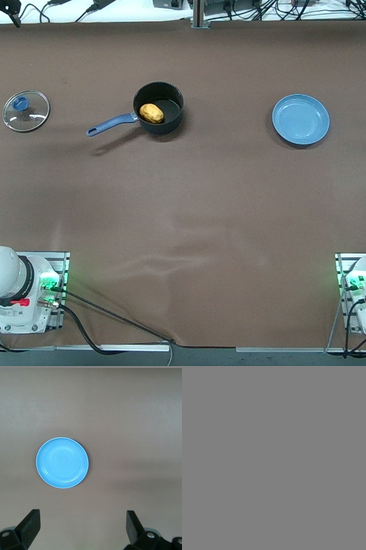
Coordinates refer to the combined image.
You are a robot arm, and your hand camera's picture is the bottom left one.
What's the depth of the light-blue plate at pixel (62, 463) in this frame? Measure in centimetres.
57.6 cm.
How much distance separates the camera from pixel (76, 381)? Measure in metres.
Close to 0.527 m.
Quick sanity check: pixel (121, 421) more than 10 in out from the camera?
yes
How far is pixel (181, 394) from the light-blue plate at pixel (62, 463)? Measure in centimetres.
About 51.4 cm apart.
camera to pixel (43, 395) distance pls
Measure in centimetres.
Somewhere near 53.7 cm.
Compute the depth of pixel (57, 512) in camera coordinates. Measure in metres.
Around 0.620 m.
